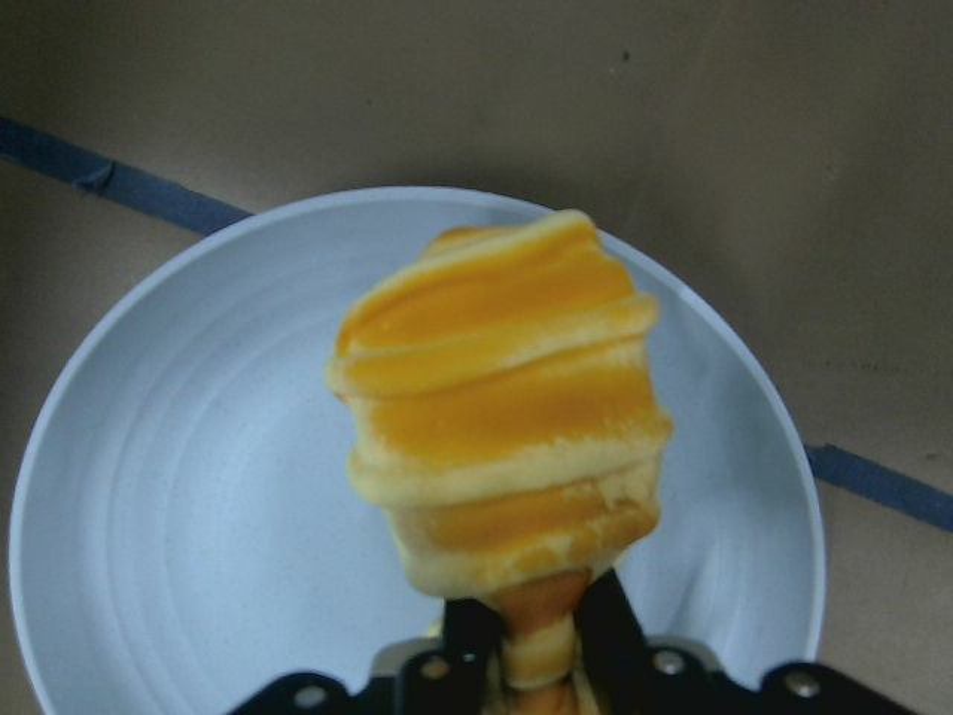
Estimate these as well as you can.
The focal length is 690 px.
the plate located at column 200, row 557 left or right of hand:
Left
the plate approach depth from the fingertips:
2.8 cm
